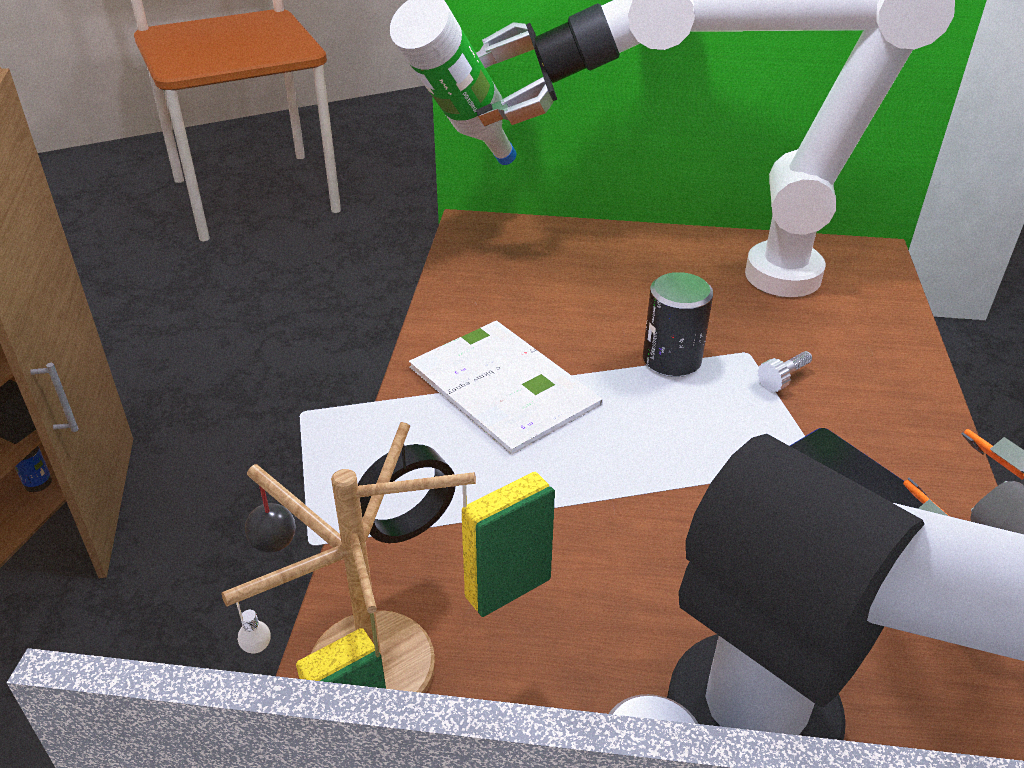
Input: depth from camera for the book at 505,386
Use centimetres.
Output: 114.1 cm.
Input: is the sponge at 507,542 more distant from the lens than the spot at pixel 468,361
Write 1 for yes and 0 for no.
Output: 0
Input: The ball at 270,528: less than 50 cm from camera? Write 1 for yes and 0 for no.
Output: 0
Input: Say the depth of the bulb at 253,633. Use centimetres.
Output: 72.2 cm.
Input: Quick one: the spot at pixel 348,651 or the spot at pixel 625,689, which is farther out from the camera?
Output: The spot at pixel 625,689.
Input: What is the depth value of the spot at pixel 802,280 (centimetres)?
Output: 128.8 cm.
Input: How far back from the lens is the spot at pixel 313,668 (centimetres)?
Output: 69.3 cm.
